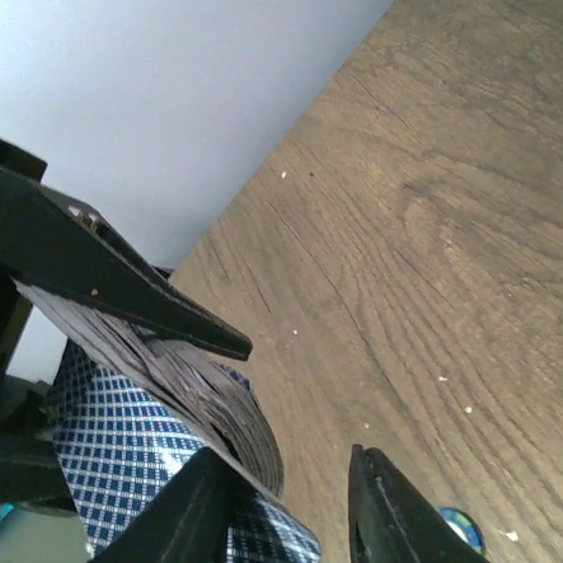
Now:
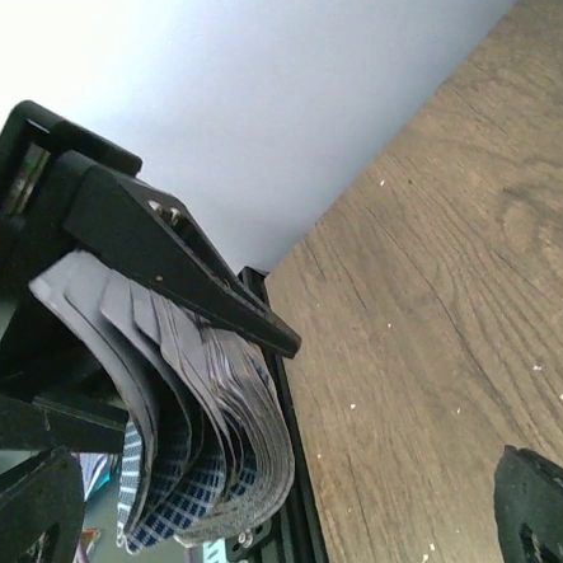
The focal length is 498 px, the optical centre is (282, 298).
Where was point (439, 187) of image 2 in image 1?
[340, 180]
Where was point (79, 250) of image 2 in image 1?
moved
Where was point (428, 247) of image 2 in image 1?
[332, 246]
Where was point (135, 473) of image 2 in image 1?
moved
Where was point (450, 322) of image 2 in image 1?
[356, 328]
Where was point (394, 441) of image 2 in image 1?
[304, 460]
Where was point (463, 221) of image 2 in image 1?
[365, 218]
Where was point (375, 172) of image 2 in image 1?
[276, 162]
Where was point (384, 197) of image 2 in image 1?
[286, 191]
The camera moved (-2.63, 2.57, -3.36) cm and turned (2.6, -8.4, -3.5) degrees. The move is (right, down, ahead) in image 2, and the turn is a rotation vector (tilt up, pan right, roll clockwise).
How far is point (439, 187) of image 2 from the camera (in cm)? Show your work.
Match in image 1: (340, 180)
Lens distortion: small
Without the rotation = (340, 180) rotated by (-2.6, 8.4, 3.5) degrees = (422, 207)
Parallax in y = 207 - 187 = 20 px
Pixels from centre = 207 - 298 = -91 px
Depth = (focal length * move down - pixels from centre * move ahead) / parallax = (498 * 2.57 - (-91) * (-3.36)) / 20 = (1279.86 - 305.76) / 20 = 974.1 / 20 = 48.7 cm
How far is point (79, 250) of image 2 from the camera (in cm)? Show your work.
Match in image 1: it moved, so can't triangulate
Depth: about 13.6 cm
